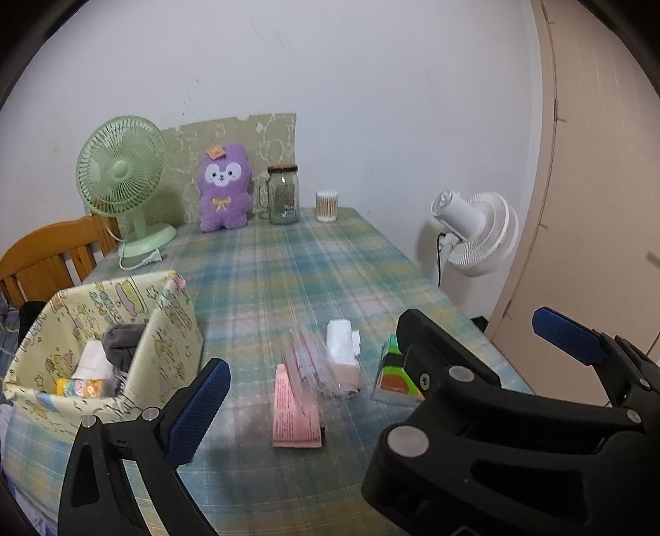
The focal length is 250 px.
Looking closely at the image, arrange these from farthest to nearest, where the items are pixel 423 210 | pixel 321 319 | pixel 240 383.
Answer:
1. pixel 423 210
2. pixel 321 319
3. pixel 240 383

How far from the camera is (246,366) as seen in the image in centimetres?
24.5

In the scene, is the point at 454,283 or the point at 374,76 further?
the point at 454,283

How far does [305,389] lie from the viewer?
0.684ft

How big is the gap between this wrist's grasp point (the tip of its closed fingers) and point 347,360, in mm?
117

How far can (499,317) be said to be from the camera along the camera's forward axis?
45.80 inches

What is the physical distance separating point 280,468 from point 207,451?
0.211 ft

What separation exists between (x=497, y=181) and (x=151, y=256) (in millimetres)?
1173

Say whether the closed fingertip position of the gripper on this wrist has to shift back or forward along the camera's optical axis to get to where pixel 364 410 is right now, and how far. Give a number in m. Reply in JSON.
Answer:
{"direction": "forward", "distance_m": 0.079}

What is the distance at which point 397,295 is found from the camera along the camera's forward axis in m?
0.361

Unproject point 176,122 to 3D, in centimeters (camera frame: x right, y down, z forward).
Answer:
(-40.5, -43.3, 45.9)

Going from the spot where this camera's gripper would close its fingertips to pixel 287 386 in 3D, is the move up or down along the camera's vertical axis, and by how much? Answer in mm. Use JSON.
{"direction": "down", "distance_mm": 55}

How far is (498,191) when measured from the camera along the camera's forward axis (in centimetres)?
83.7

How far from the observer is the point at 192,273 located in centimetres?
39.8

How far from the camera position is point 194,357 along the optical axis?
0.222 metres

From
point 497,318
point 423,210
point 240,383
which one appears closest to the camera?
point 240,383

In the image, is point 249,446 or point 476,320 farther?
point 476,320

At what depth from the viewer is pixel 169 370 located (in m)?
0.159

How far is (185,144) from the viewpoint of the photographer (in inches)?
19.76

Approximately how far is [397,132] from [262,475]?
2.681ft

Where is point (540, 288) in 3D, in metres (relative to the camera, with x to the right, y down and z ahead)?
(0.957, -0.001, 0.884)

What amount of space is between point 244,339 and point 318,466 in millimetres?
167

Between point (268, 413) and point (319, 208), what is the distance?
507 millimetres

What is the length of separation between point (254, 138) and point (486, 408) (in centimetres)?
70.1

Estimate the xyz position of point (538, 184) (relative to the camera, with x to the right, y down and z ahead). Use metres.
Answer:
(0.917, -0.467, 0.783)

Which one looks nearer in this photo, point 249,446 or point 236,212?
point 249,446

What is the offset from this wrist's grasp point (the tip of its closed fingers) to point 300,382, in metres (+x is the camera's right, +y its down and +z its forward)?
(-0.028, 0.047, 0.081)
